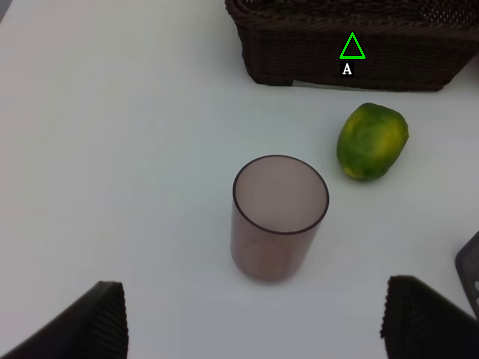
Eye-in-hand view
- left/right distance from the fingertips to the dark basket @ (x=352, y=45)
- 11.2 cm to the right, approximately.
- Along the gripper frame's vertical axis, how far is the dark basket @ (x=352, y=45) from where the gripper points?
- The dark basket @ (x=352, y=45) is 2.0 cm up.
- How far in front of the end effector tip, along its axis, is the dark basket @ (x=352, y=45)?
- Approximately 39.3 cm.
